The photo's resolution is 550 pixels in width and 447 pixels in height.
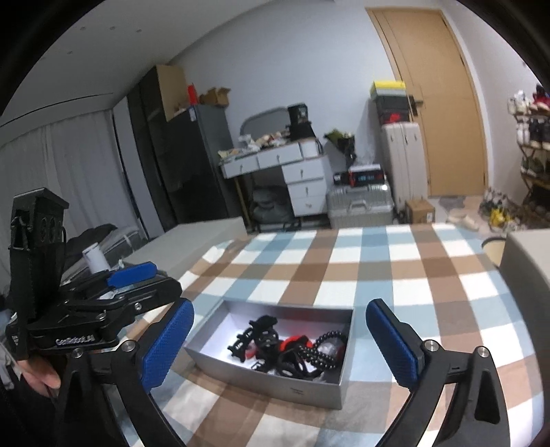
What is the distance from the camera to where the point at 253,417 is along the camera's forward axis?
0.167 meters

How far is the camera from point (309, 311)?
0.768 ft

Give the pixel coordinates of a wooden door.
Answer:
[443, 103]

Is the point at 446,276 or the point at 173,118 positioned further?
the point at 173,118

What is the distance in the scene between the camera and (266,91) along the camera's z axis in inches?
71.49

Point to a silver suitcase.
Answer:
[361,206]

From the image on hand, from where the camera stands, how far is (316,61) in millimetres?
1501

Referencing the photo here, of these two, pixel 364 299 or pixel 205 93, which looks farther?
pixel 205 93

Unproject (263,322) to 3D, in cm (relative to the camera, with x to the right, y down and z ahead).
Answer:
(-2.0, 9.2, 22.3)

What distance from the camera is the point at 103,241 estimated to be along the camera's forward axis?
147.6cm

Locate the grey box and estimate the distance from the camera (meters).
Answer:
(285,382), 0.155 meters

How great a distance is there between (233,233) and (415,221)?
3.784 ft

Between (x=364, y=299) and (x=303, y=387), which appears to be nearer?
(x=303, y=387)

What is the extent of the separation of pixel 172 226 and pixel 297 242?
2.567 metres

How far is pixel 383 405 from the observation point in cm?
14.5

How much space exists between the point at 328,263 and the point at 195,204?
2132mm

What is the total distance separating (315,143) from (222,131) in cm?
109.3

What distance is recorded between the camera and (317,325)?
23.9 centimetres

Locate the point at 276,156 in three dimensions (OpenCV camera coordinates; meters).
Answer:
(-0.039, -0.680, 1.650)

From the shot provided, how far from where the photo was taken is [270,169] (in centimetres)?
215.8
